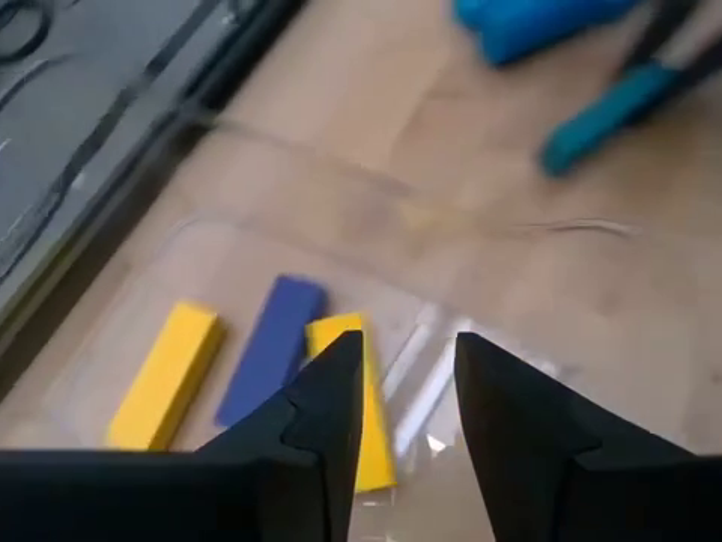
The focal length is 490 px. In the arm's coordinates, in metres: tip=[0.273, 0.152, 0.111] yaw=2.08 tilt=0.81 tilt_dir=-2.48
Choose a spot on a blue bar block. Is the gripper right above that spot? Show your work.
Blue bar block: at (276, 353)
Where the gripper would land: (432, 434)
Error right in the picture ≈ -0.067 m
Error up in the picture ≈ 0.034 m
Picture right, in the arm's axes = (cos(yaw), sin(yaw)) = (cos(2.08), sin(2.08)) = (-0.487, 0.873)
Picture up, in the arm's axes = (-sin(yaw), cos(yaw)) = (-0.873, -0.487)
Move = error right · picture right + error up · picture up = -0.067 · (-0.487, 0.873) + 0.034 · (-0.873, -0.487) = (0.003, -0.075) m
Goal = tip + move = (0.273, 0.152) + (0.003, -0.075) = (0.276, 0.077) m
Distance to move = √(0.003² + (-0.075)²) = 0.075 m
Lined up (within 0.02 m)? 0.075 ≥ 0.02, so no
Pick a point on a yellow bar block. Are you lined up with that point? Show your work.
Yellow bar block: at (152, 411)
Where the gripper would land: (432, 434)
Error right in the picture ≈ -0.125 m
Error up in the picture ≈ 0.010 m
Picture right, in the arm's axes = (cos(yaw), sin(yaw)) = (cos(2.08), sin(2.08)) = (-0.487, 0.873)
Picture up, in the arm's axes = (-sin(yaw), cos(yaw)) = (-0.873, -0.487)
Move = error right · picture right + error up · picture up = -0.125 · (-0.487, 0.873) + 0.010 · (-0.873, -0.487) = (0.052, -0.114) m
Goal = tip + move = (0.273, 0.152) + (0.052, -0.114) = (0.325, 0.038) m
Distance to move = √(0.052² + (-0.114)²) = 0.125 m
Lined up (within 0.02 m)? 0.125 ≥ 0.02, so no
